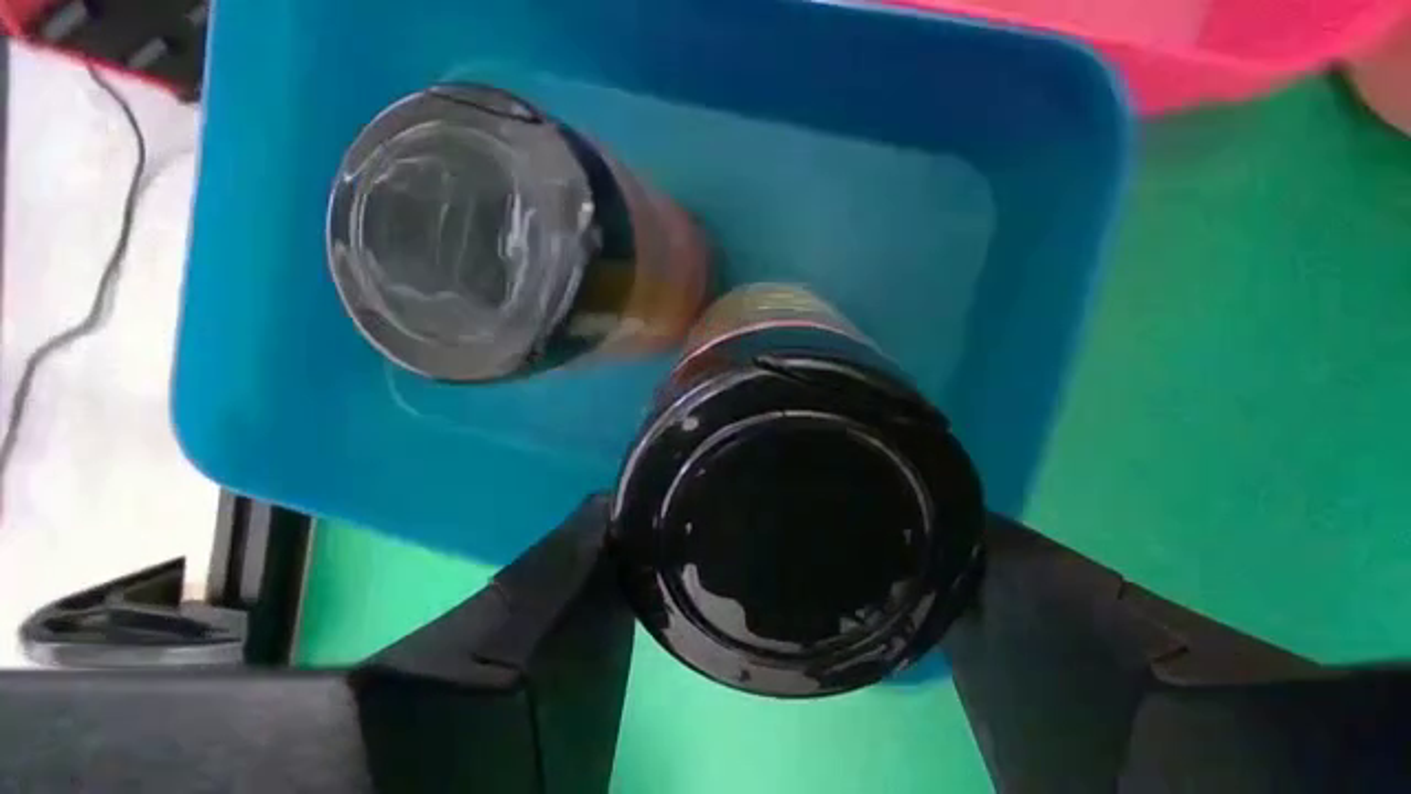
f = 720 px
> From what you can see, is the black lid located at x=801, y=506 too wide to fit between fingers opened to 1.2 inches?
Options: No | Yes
Yes
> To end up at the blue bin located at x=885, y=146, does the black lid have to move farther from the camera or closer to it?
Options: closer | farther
farther
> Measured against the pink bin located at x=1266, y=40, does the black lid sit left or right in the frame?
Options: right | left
left
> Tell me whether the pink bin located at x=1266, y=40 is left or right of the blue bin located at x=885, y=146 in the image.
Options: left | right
right
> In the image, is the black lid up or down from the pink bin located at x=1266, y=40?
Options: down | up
down
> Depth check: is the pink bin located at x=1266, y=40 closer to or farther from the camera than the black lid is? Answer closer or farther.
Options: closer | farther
farther
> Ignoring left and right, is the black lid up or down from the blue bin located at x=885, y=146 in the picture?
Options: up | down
down
